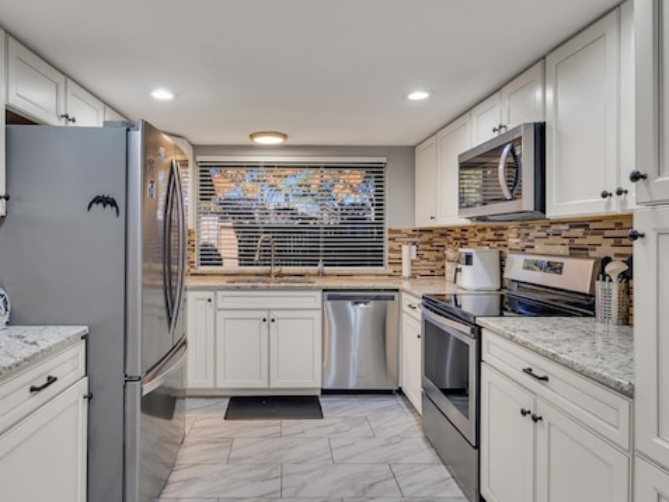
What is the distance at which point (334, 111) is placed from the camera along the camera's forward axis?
9.46 feet

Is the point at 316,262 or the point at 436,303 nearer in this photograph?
the point at 436,303

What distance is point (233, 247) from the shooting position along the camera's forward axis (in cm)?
394

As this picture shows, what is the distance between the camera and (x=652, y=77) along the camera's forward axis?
110 centimetres

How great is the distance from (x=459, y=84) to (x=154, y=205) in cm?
175

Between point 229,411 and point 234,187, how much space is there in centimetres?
196

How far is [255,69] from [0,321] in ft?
5.28

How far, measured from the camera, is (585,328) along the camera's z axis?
6.01 ft

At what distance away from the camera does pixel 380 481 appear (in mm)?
2297

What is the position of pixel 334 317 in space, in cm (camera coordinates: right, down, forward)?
(-1, 53, 343)

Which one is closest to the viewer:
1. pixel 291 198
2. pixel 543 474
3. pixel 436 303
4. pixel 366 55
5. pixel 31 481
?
pixel 31 481

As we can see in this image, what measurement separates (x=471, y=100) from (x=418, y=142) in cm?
119

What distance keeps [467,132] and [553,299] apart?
117 centimetres

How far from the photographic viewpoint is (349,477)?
232cm

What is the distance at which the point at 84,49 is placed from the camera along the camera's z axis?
72.1 inches

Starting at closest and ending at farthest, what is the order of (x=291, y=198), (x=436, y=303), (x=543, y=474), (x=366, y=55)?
(x=543, y=474), (x=366, y=55), (x=436, y=303), (x=291, y=198)

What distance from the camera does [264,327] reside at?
3.35 m

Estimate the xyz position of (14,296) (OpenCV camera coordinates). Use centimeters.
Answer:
(-133, 19, 166)

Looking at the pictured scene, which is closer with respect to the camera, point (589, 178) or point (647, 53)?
point (647, 53)

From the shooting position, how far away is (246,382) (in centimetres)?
334

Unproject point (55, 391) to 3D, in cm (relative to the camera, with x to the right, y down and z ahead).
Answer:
(-101, 51, 147)

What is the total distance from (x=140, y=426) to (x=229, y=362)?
157 centimetres
